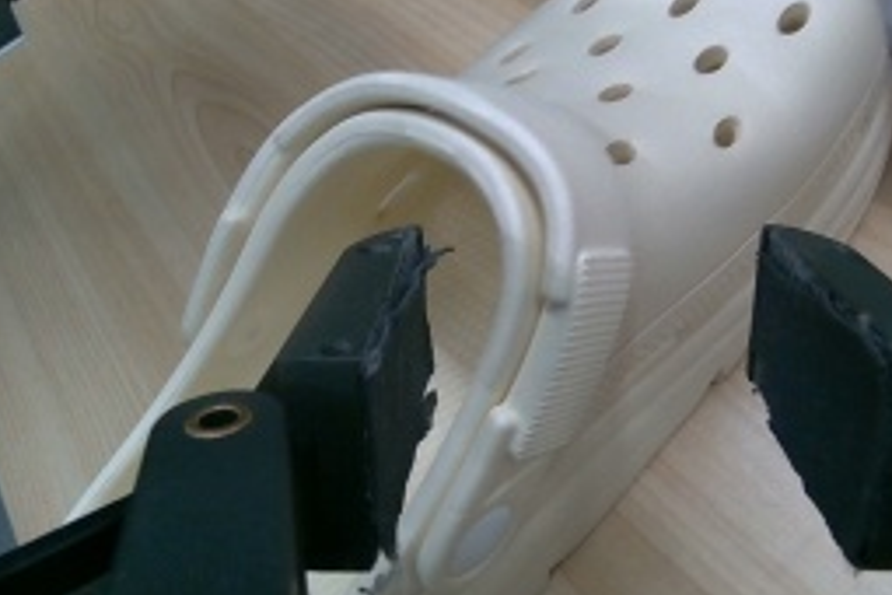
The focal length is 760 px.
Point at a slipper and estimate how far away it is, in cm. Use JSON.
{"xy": [669, 120], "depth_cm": 16.7}
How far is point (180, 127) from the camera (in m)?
0.31
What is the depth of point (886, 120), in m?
0.20
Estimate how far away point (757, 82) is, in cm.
17.2
